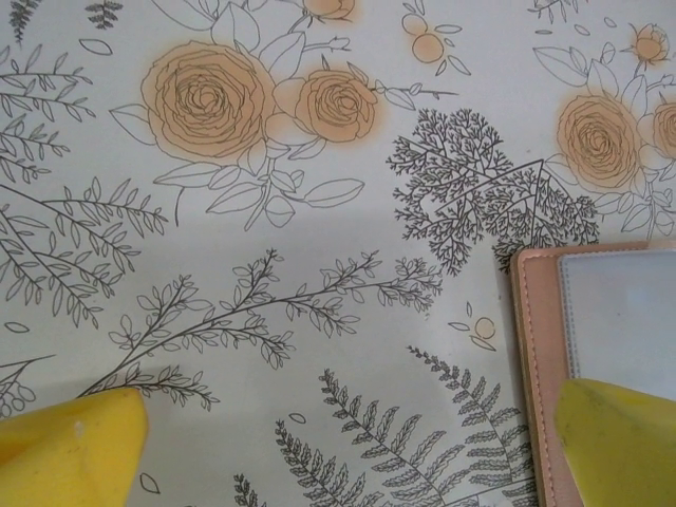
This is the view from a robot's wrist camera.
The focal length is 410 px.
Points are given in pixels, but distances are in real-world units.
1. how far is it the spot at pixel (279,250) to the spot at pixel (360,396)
Just about 52 mm.
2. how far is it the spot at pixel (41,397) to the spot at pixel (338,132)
Just about 115 mm.
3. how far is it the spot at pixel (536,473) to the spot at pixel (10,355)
Just about 160 mm.
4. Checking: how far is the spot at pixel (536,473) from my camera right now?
I'd say 134 mm.
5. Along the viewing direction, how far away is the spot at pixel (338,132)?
137 mm.
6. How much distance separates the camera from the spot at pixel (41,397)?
Around 108 mm.
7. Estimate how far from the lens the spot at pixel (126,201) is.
About 120 mm.
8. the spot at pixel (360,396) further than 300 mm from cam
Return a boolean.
false
